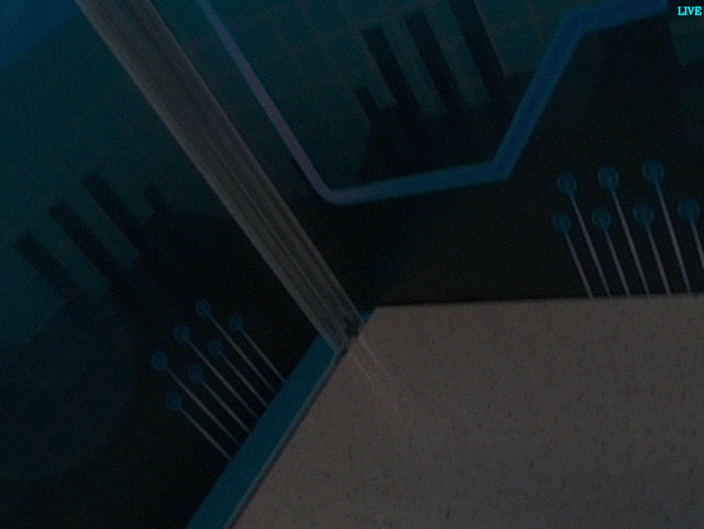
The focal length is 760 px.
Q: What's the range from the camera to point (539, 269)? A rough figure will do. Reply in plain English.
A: Seen from the camera, point (539, 269) lies at a depth of 28 in.
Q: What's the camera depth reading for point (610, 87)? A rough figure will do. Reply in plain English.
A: By my estimate, point (610, 87) is 22 in from the camera.
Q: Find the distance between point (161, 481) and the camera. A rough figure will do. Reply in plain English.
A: From the viewpoint of this photo, point (161, 481) is 29 in away.
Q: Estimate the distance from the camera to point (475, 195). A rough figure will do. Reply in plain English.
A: Point (475, 195) appears at a camera distance of 27 in.
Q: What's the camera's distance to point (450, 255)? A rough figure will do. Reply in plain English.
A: From where the picture was taken, point (450, 255) is about 30 in away.
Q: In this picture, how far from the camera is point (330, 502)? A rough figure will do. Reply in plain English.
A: The distance between the camera and point (330, 502) comes out to 26 in.
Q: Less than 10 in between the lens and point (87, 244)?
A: no
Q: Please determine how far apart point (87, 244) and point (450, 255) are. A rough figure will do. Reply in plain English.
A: As the crow flies, point (87, 244) to point (450, 255) is 13 in.
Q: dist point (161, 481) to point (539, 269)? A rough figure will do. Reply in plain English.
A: Straight-line distance, point (161, 481) to point (539, 269): 17 in.
